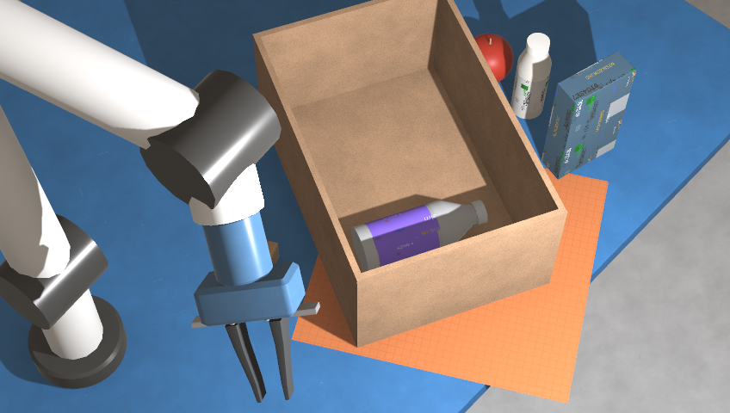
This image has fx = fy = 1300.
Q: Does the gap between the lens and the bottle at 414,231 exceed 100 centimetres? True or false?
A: true
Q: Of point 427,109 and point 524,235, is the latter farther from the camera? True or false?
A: false
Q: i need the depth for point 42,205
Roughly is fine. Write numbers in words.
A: one hundred thirty-three centimetres
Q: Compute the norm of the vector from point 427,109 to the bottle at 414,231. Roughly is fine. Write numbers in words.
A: twenty-four centimetres
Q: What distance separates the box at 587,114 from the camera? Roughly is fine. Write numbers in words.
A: one hundred sixty-four centimetres
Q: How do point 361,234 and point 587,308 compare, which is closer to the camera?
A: point 361,234
